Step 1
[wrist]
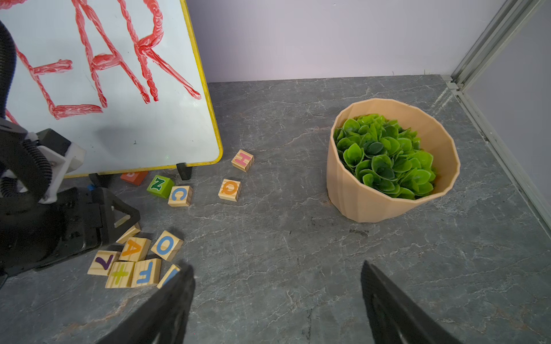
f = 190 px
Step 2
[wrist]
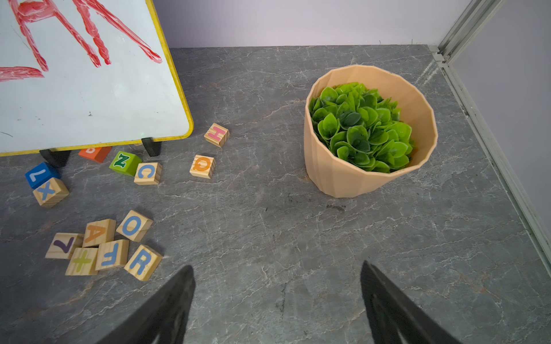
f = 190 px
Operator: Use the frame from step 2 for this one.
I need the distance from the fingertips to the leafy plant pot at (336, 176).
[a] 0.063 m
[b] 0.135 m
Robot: [b]
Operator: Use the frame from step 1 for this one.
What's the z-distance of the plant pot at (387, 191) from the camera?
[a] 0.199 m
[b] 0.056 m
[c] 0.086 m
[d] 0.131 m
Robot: [a]
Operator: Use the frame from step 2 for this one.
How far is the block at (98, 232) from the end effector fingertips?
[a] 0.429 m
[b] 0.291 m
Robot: [b]
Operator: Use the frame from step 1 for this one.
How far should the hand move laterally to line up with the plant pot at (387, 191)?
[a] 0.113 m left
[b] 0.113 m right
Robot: [b]
